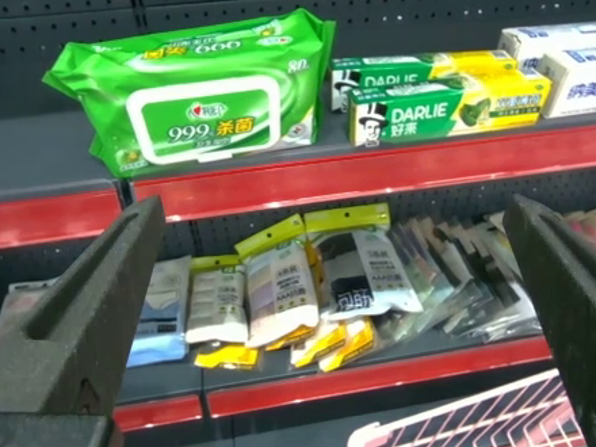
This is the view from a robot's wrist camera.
| depth reading for the green wipes pack @ [198, 98] | 34.9 centimetres. |
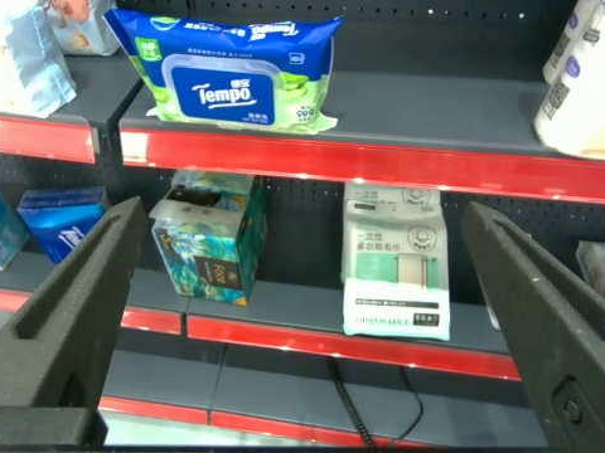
| depth reading for the blue wipes pack @ [232, 69] | 34.9 centimetres. |
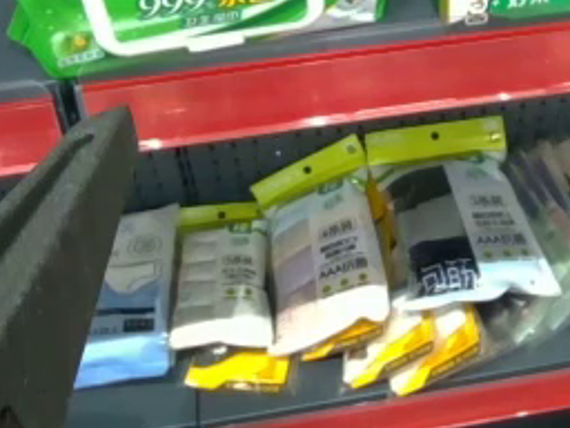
| depth reading for the spot at pixel [323, 110] | 43.0 centimetres. |
